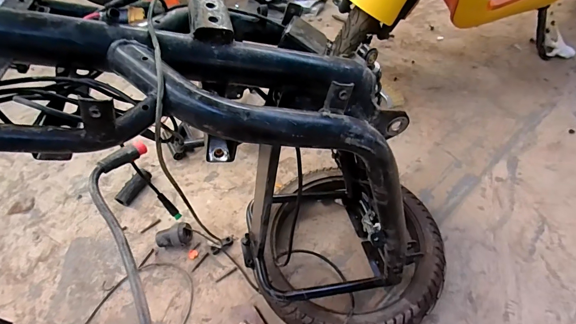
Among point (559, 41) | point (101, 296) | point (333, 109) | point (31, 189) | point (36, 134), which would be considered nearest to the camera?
point (36, 134)

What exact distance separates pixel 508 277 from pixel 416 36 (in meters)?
0.91

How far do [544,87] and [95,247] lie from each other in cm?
129.1

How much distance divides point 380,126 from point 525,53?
1068 mm

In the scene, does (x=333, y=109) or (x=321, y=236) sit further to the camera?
(x=321, y=236)

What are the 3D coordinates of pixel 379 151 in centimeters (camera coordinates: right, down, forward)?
(8.6, -1.0, 30.6)

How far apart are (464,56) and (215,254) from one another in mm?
1027

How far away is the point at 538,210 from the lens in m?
0.72

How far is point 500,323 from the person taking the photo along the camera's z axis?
22.79 inches

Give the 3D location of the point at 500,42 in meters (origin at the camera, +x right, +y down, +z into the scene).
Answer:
(0.748, -0.421, 1.153)

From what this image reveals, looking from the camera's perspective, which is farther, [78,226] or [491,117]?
[491,117]

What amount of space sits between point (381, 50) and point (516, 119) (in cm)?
49.9

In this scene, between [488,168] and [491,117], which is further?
[491,117]

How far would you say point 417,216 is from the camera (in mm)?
658

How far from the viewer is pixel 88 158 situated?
0.90 metres

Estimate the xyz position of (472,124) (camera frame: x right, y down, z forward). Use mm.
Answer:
(510, -105, 908)

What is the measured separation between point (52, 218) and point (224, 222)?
418 mm

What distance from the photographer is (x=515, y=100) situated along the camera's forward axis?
0.95 metres

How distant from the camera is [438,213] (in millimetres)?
727

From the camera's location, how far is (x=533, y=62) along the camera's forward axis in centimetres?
106.9

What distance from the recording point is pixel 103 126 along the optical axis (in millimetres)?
227

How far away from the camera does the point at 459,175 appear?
795 mm

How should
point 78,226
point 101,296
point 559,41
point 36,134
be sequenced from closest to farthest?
point 36,134 → point 101,296 → point 78,226 → point 559,41
